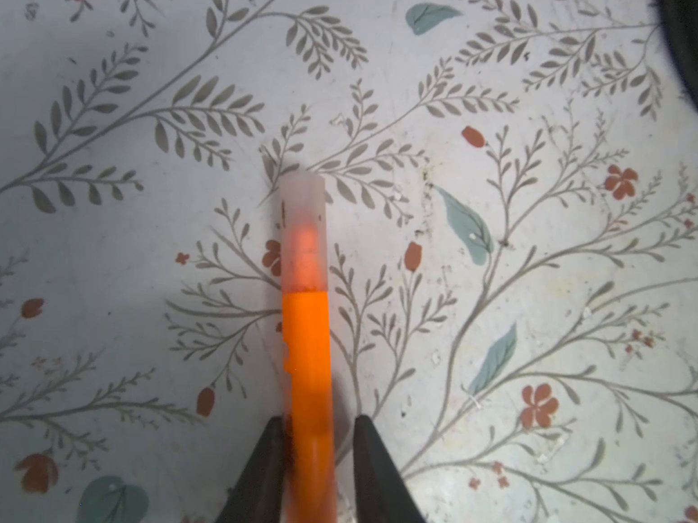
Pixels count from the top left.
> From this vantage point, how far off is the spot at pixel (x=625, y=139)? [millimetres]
136 mm
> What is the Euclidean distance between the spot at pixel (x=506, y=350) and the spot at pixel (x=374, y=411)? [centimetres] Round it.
5 cm
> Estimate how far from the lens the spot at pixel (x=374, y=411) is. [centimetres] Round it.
11 cm
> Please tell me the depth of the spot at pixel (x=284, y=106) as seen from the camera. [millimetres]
108 mm
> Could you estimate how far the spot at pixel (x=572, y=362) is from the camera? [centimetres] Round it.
12 cm
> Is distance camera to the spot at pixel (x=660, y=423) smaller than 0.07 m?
No
